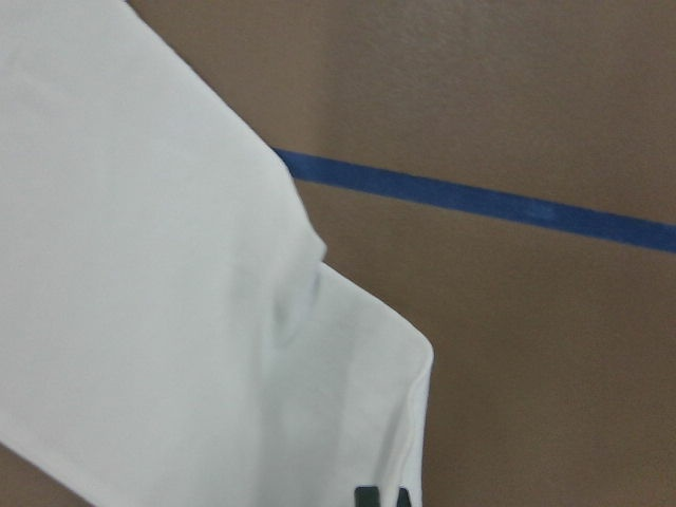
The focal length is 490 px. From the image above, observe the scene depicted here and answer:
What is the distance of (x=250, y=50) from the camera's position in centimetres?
21.0

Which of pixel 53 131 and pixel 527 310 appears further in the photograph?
pixel 53 131

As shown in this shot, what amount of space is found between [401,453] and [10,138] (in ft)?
0.720

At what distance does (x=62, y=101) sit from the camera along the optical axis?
218mm

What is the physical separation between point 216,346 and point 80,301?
0.065 m

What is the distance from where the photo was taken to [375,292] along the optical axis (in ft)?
0.668

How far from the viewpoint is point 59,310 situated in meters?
0.218

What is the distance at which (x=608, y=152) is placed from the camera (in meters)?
0.193

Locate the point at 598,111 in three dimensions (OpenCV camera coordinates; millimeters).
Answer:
(103, -56, 194)

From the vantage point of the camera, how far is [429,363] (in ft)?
0.652

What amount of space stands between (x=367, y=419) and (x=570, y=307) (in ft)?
0.306

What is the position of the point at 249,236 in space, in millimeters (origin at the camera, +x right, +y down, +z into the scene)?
(-38, -7, 208)

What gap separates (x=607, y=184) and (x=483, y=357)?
0.085 meters

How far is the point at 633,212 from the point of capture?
19.2cm

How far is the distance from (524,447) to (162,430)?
0.153 m

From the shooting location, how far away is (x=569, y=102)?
0.639 feet

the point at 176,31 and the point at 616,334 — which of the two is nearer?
the point at 616,334

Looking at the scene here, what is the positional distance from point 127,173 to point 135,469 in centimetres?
13.0

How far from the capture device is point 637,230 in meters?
0.192

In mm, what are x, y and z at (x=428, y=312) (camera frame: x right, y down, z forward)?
(37, 25, 201)

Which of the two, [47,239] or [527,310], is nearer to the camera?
[527,310]
